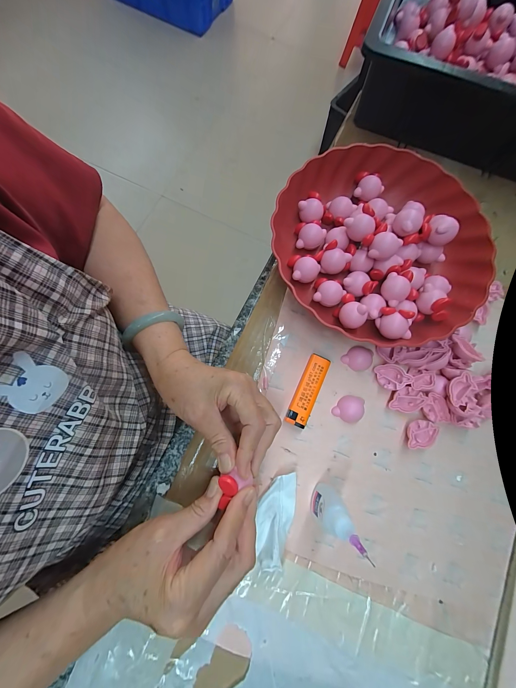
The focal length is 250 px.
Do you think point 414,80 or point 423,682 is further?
point 414,80

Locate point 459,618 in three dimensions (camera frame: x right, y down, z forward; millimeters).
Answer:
(193, 263, 243)

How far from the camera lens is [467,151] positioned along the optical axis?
1.184 feet

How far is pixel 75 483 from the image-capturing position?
0.19m

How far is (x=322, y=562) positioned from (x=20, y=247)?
357 mm

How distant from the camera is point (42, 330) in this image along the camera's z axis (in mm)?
166

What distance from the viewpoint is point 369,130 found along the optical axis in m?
0.38

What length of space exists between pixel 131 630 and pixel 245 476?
0.617 feet

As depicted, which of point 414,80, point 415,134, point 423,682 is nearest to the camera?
point 423,682

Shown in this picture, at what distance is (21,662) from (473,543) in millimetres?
390

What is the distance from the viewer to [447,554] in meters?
0.26

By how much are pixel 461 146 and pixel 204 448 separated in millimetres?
528

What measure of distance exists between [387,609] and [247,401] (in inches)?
9.69

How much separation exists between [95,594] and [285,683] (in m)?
0.19

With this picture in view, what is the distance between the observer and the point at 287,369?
291mm

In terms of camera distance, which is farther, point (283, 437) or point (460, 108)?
point (460, 108)

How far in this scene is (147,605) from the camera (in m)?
0.16

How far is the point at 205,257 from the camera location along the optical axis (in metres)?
1.43

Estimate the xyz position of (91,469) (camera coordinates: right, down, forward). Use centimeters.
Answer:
(-13.0, 9.8, 19.7)

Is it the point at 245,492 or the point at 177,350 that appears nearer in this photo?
the point at 245,492

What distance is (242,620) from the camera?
0.23 m

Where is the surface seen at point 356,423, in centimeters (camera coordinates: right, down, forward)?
(10.8, 8.8, 27.9)

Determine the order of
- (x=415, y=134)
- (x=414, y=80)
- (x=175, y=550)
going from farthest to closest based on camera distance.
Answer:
(x=415, y=134) > (x=414, y=80) > (x=175, y=550)
